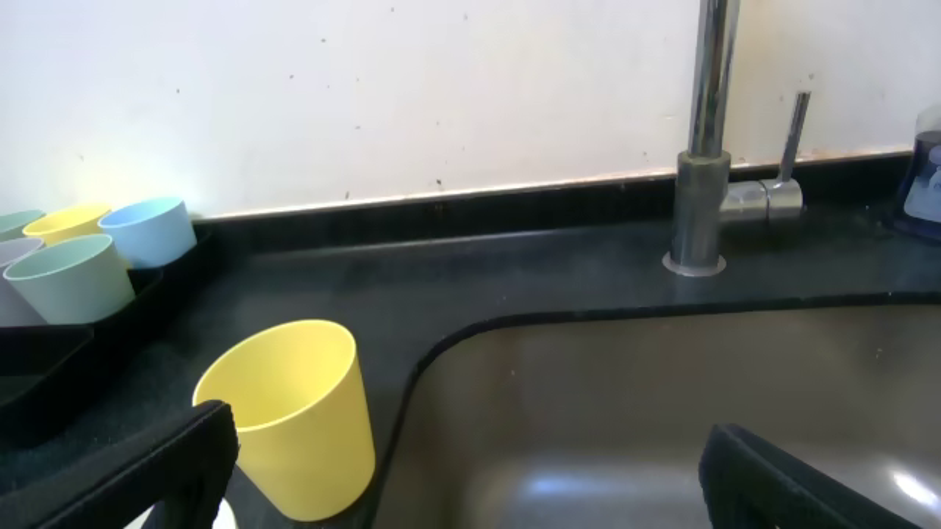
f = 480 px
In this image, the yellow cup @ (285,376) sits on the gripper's left.
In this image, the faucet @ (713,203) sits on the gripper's right.
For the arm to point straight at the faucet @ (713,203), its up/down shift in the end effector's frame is 5.5 centimetres down.
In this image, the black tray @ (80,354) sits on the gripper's left.
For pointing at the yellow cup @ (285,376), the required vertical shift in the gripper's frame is down.
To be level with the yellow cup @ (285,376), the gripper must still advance 13.6 centimetres.
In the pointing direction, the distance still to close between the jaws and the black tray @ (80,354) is 20.7 centimetres.
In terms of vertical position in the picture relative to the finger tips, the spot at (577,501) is further down.
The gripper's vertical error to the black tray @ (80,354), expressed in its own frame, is 14.8 centimetres down.
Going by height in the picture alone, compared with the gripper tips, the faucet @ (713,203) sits higher.
